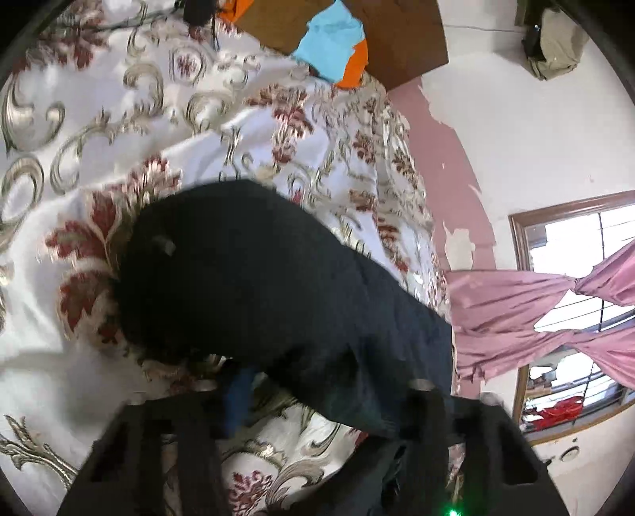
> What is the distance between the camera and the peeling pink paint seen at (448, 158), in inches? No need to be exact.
The peeling pink paint seen at (448, 158) sits about 39 in away.
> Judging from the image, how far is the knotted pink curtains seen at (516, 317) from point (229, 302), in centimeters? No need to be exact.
141 cm
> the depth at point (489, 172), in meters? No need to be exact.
It's about 0.91 m away.
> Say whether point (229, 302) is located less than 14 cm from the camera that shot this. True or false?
True
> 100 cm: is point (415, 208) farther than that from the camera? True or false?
False
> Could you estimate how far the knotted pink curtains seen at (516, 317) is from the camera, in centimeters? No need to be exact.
Its depth is about 94 cm.
